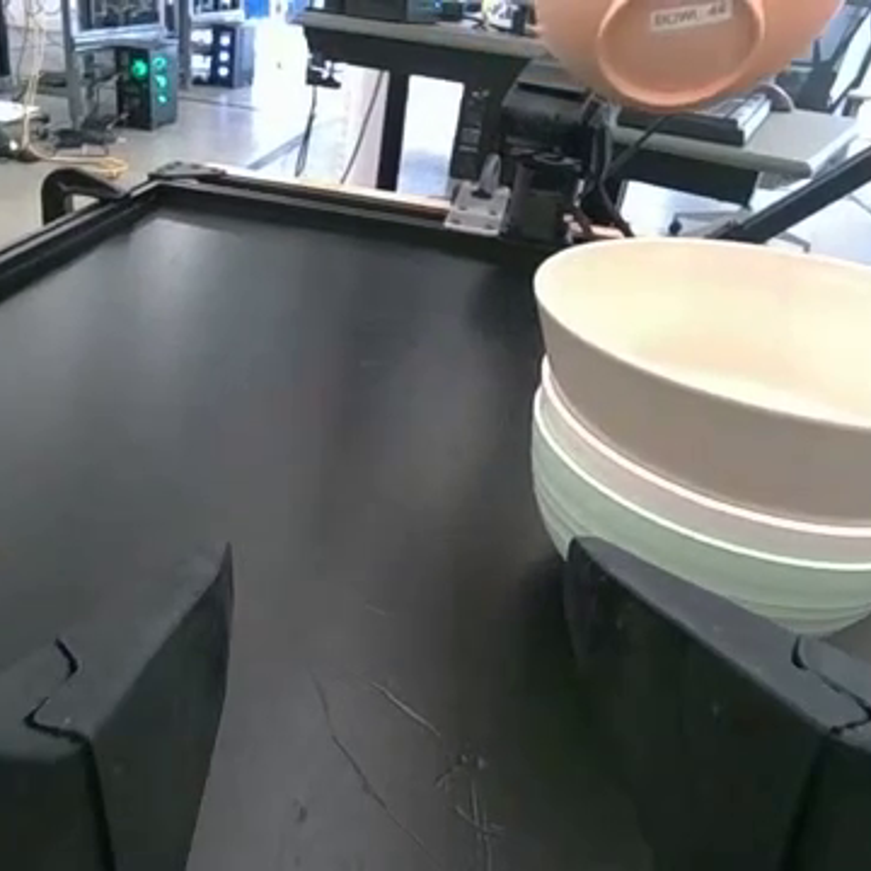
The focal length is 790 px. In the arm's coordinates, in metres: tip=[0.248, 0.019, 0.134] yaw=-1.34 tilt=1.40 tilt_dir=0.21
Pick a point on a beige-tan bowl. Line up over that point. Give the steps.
Beige-tan bowl: pixel (814, 385)
Going straight down, the gripper lands: below the image
Offset right in the image ≈ 0.198 m
Offset up in the image ≈ 0.208 m
Image right, in the arm's axes = (cos(yaw), sin(yaw)) = (cos(-1.34), sin(-1.34)) = (0.229, -0.973)
Image up, in the arm's axes = (-sin(yaw), cos(yaw)) = (0.973, 0.229)
Move = offset right × image right + offset up × image up = 0.198 × (0.229, -0.973) + 0.208 × (0.973, 0.229) = (0.248, -0.145) m
Target = tip + move = (0.248, 0.019) + (0.248, -0.145) = (0.496, -0.126) m
Distance to move = √(0.248² + (-0.145)²) = 0.287 m
Lined up to begin with (within 0.02 m)? 0.287 ≥ 0.02, so no
